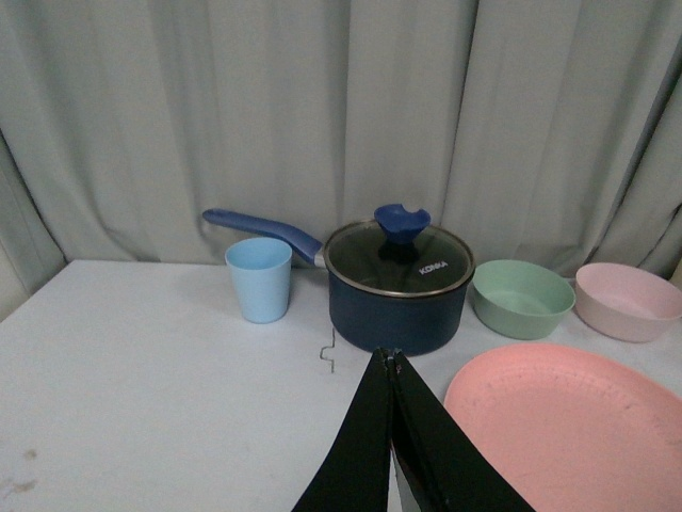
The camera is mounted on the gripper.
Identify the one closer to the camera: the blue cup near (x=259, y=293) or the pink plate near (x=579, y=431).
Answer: the pink plate
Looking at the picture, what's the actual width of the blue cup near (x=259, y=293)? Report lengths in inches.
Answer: 2.5 inches
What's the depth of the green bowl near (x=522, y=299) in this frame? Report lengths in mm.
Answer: 559 millimetres
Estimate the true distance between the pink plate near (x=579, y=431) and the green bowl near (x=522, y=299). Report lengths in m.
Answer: 0.208 metres
